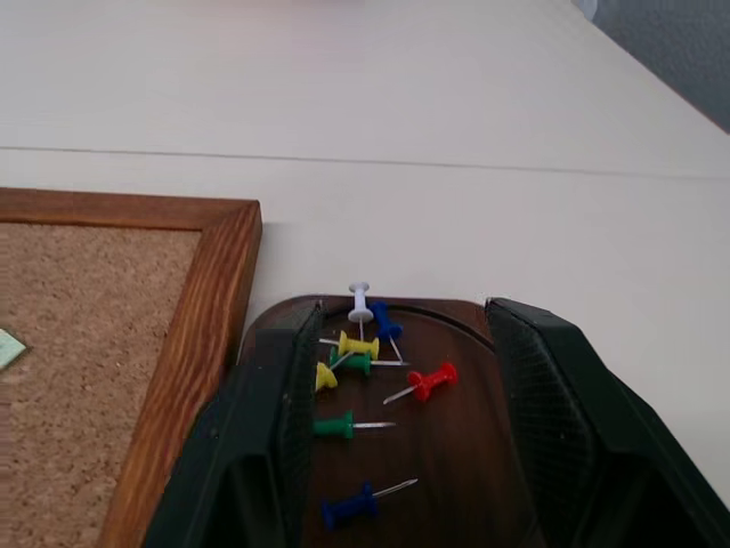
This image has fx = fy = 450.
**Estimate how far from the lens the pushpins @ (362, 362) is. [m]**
0.137 m.

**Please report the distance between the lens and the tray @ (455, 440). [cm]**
Approximately 12.6 cm.

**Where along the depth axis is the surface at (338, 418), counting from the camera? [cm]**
It's roughly 12.7 cm from the lens.

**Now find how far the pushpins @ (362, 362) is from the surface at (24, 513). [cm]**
Approximately 9.0 cm.

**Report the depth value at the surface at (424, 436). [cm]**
The surface at (424, 436) sits about 12.7 cm away.

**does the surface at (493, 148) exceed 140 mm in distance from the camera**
yes

